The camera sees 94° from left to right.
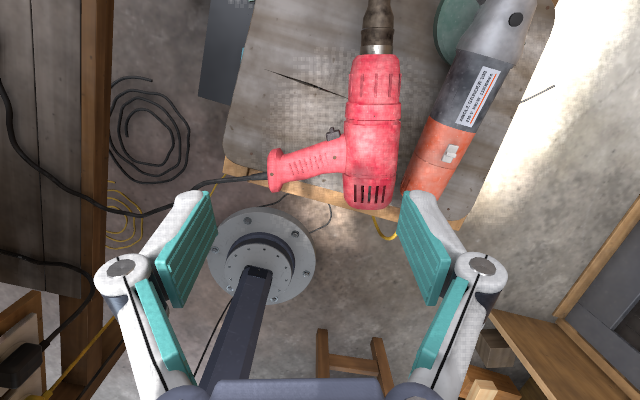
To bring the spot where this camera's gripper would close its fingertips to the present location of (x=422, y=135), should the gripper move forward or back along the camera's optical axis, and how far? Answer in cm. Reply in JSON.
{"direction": "forward", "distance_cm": 23.4}

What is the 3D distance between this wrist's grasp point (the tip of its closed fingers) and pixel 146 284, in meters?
0.068

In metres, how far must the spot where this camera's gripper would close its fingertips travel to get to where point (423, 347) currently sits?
0.076

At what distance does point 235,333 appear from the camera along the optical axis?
0.672m

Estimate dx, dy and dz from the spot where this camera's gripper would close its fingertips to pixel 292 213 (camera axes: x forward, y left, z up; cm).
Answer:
(83.6, 8.4, -3.6)

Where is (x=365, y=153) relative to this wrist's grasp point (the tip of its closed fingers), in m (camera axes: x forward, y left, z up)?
(0.209, -0.059, 0.062)

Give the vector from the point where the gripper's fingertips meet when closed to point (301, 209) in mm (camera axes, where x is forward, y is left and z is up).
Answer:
(831, 54, -23)

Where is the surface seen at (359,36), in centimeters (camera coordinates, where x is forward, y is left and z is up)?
(36.1, -4.8, 19.8)

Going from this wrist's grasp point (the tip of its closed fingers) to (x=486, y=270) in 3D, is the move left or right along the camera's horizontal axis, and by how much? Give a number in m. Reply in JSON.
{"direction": "right", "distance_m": 0.057}

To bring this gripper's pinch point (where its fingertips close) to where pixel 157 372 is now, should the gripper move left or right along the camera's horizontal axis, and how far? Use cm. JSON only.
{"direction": "left", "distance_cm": 3.3}

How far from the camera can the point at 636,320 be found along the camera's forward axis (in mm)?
917

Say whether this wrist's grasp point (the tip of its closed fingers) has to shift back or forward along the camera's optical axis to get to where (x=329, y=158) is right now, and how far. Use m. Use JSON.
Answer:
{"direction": "forward", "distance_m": 0.232}

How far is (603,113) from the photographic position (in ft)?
2.832

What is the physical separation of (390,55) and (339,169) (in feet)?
0.455

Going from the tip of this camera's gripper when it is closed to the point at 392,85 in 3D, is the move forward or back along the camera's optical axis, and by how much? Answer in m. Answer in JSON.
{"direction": "forward", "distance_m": 0.187}

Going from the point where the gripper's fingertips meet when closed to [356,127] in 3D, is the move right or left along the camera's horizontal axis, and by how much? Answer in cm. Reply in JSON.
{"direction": "right", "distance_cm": 4.7}

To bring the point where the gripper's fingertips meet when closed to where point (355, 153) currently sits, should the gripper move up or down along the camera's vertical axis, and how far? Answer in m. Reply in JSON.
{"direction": "up", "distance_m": 0.063}

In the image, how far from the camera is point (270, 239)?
3.045 ft

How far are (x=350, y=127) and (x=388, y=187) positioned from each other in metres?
0.086

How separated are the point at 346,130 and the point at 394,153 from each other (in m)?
0.063
